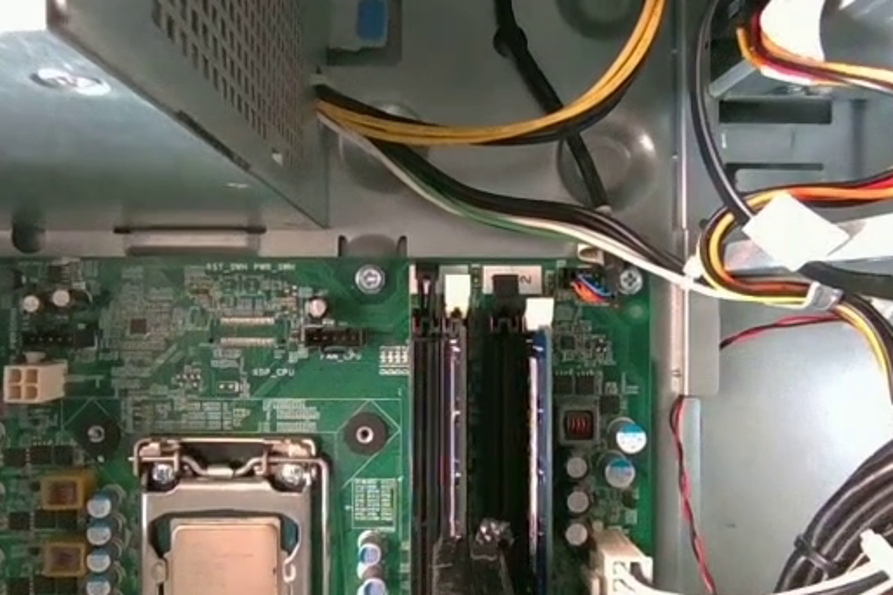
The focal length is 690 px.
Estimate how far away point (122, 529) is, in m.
0.189
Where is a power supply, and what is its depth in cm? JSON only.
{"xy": [167, 26], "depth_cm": 7.4}
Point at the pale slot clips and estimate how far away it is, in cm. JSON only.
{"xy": [537, 312], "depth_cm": 17.4}
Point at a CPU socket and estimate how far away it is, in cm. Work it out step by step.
Pixel: (223, 568)
Edges: (144, 557), (328, 550)
Size in the image = √((328 − 144)² + (557 − 550)²) = 184 px
Actual size ≈ 5.0 cm
Depth = focal length × actual size / size in the image = 690 × 5.0 / 184 = 18.8 cm
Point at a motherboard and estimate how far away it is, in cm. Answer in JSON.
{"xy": [133, 378], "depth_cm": 19.2}
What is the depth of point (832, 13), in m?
0.135
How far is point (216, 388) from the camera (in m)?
0.192
